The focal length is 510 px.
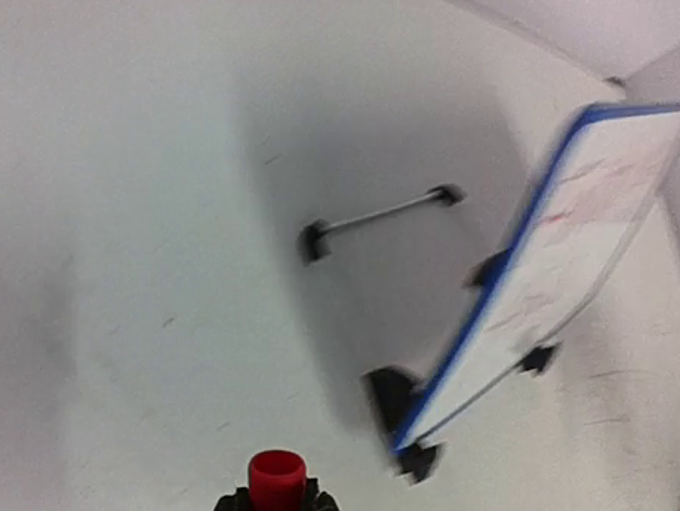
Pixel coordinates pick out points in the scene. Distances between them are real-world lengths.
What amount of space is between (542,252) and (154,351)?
19.5cm

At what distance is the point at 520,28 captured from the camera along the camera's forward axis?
24.73 inches

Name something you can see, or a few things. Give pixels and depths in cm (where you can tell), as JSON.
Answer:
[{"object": "red cap", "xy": [276, 480], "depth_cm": 8.6}, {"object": "whiteboard", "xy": [575, 243]}]

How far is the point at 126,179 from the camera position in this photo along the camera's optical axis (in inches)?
10.64

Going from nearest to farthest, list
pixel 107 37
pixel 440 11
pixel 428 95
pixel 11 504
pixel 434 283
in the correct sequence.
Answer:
1. pixel 11 504
2. pixel 107 37
3. pixel 434 283
4. pixel 428 95
5. pixel 440 11

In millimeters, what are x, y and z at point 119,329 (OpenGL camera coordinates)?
(-114, -39, -242)

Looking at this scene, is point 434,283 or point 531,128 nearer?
point 434,283

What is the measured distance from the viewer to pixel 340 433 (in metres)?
0.292

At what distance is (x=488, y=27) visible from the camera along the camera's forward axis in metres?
0.565

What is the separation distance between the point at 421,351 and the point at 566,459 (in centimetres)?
19.7

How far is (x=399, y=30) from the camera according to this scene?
45.9 cm

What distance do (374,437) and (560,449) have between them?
209mm

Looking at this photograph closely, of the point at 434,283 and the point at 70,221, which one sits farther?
the point at 434,283

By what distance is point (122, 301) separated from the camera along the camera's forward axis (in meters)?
0.248

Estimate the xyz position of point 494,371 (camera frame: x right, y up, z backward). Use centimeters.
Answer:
(9.0, -6.6, -27.9)

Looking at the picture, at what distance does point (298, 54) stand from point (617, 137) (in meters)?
0.264

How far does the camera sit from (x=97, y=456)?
0.705ft

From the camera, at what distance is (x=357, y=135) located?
1.242 feet
